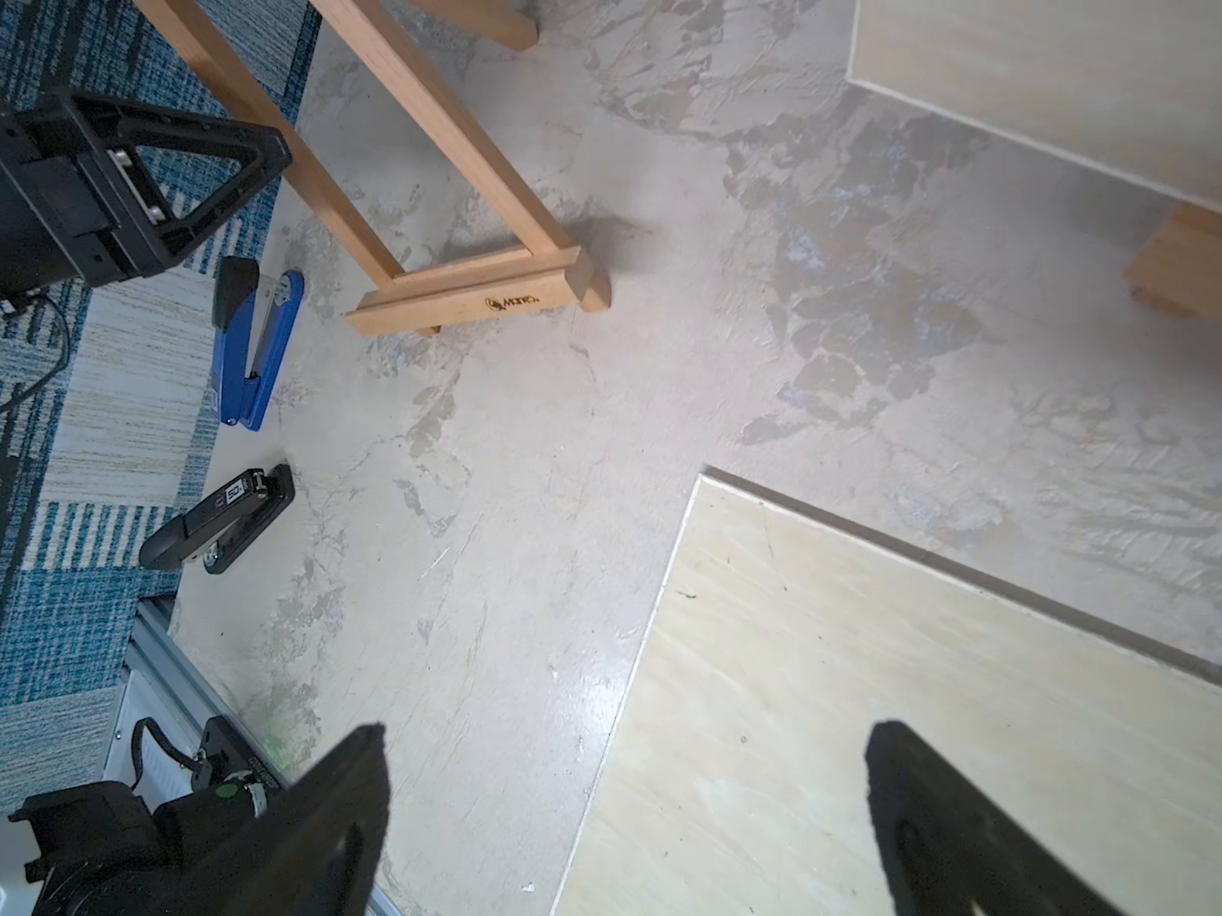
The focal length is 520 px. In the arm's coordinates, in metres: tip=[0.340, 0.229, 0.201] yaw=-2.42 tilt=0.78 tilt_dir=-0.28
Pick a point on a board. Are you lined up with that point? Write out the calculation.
Board: at (1207, 806)
Going straight down, the gripper lands at: (809, 636)
Error right in the image ~ 0.132 m
Error up in the image ~ -0.045 m
Image right, in the arm's axes = (cos(yaw), sin(yaw)) = (cos(-2.42), sin(-2.42)) = (-0.751, -0.661)
Image up, in the arm's axes = (-sin(yaw), cos(yaw)) = (0.661, -0.751)
Move = error right * image right + error up * image up = 0.132 * (-0.751, -0.661) + (-0.045) * (0.661, -0.751) = (-0.129, -0.053) m
Target = tip + move = (0.340, 0.229) + (-0.129, -0.053) = (0.211, 0.176) m
Length of the move = sqrt((-0.129)**2 + (-0.053)**2) = 0.139 m
Lined up (within 0.02 m)? 0.139 >= 0.02, so no
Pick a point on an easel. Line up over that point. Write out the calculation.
Easel: at (540, 276)
Going straight down, the gripper lands at: (809, 636)
Error right in the image ~ -0.122 m
Error up in the image ~ 0.176 m
Image right, in the arm's axes = (cos(yaw), sin(yaw)) = (cos(-2.42), sin(-2.42)) = (-0.751, -0.661)
Image up, in the arm's axes = (-sin(yaw), cos(yaw)) = (0.661, -0.751)
Move = error right * image right + error up * image up = -0.122 * (-0.751, -0.661) + 0.176 * (0.661, -0.751) = (0.208, -0.052) m
Target = tip + move = (0.340, 0.229) + (0.208, -0.052) = (0.548, 0.177) m
Length of the move = sqrt(0.208**2 + (-0.052)**2) = 0.214 m
Lined up before moving (within 0.02 m)? 0.214 >= 0.02, so no
